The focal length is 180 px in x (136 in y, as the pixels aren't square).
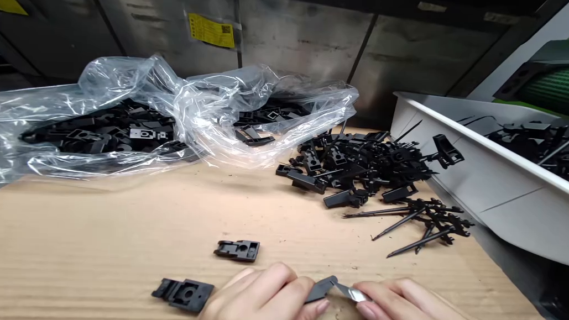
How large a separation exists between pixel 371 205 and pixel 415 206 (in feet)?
0.180

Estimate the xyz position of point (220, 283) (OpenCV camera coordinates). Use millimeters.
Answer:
(-54, 138, 150)

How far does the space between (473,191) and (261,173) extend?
31.2 centimetres

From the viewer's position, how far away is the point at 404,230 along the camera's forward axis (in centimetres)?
20.6

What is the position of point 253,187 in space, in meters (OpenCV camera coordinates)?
(-0.042, 0.050, 0.244)

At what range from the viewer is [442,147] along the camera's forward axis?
22.6 cm

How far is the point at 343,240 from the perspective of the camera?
189 mm

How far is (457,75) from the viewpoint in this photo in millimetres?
402

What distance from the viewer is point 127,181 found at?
23.4 cm

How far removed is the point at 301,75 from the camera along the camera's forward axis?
347 millimetres

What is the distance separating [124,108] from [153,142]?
0.154 metres

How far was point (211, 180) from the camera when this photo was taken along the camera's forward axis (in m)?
0.248

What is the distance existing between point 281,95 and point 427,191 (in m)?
0.381

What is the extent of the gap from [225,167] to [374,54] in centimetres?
44.8

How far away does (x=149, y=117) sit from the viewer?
11.60 inches

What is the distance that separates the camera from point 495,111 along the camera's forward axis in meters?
0.428

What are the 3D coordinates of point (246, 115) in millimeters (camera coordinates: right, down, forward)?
(-79, -125, 374)
